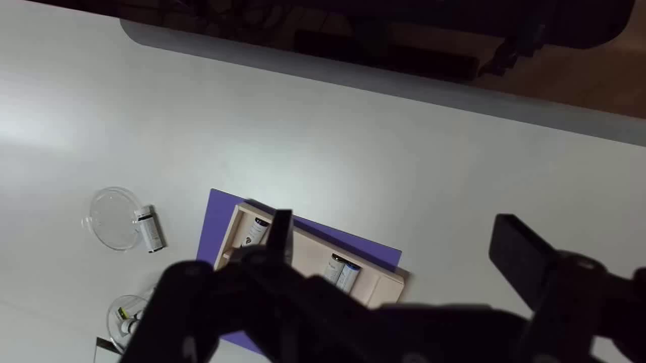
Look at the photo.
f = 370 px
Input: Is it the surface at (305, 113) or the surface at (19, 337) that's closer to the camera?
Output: surface at (305, 113)
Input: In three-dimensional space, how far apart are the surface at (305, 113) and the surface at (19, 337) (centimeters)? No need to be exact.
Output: 76
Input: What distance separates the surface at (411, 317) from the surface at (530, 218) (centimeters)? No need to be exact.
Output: 52
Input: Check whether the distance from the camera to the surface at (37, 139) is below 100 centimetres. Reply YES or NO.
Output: YES
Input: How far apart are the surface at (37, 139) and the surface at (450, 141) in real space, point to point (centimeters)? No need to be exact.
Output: 72
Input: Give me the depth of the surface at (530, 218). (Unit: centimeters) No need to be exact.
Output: 53
